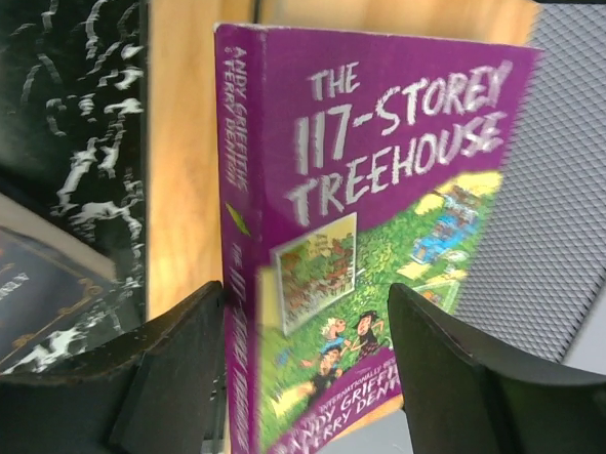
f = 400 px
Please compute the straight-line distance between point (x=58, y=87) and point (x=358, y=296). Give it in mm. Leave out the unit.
225
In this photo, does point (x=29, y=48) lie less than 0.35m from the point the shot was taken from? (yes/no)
Yes
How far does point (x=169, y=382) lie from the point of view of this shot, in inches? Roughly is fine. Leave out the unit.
4
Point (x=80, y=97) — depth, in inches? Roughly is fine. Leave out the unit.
10
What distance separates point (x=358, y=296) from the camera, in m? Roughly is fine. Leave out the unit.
0.17
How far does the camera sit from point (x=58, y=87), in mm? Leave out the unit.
251
